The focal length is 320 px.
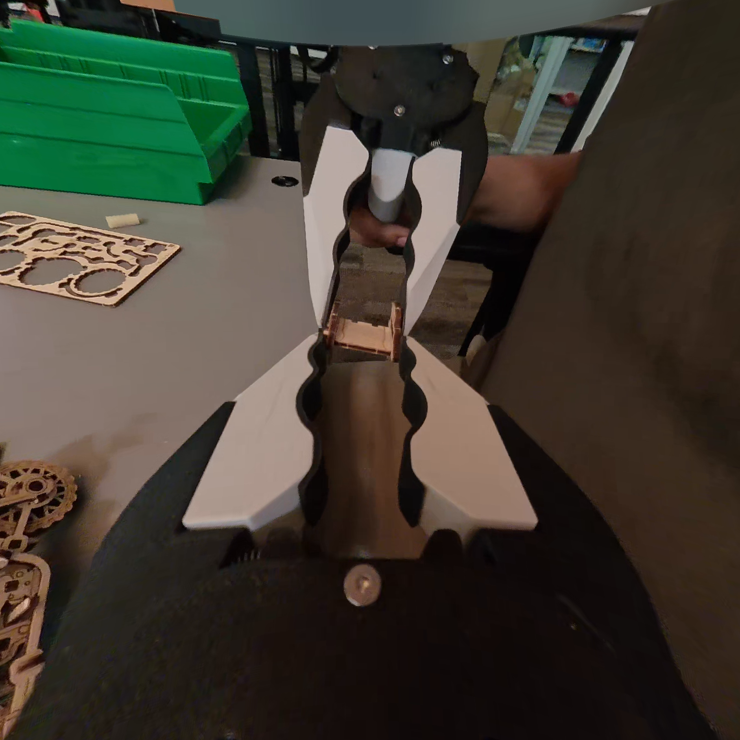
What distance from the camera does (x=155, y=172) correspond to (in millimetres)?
316

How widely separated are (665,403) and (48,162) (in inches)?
20.41

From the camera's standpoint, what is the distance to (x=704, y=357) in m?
0.124

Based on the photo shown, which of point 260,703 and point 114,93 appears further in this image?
point 114,93

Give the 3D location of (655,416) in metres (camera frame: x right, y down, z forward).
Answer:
(0.126, 0.020, 0.140)

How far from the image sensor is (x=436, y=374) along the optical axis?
0.107 metres

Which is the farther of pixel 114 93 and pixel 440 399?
pixel 114 93

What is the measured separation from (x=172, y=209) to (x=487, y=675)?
42.4 centimetres

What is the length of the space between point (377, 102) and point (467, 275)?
1.659 metres

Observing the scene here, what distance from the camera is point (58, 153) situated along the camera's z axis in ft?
0.984

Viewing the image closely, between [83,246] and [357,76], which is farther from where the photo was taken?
[83,246]

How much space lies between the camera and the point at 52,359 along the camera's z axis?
200 millimetres

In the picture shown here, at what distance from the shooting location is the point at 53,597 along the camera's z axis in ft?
0.422

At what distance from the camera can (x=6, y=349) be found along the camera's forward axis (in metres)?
0.200

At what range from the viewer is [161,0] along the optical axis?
1.032 metres

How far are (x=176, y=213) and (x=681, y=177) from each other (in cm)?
39.7

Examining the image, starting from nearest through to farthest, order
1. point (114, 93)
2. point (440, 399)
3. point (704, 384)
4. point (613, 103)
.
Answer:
point (440, 399) → point (704, 384) → point (613, 103) → point (114, 93)

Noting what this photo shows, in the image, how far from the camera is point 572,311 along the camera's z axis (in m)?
0.190

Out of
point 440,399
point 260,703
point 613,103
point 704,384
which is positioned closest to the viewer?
point 260,703

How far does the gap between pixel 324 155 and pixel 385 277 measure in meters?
1.451

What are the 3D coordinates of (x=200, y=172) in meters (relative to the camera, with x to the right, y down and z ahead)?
(-0.169, -0.198, 0.316)

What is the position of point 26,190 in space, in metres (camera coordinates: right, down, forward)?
(-0.352, -0.185, 0.324)

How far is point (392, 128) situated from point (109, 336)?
22.3 cm
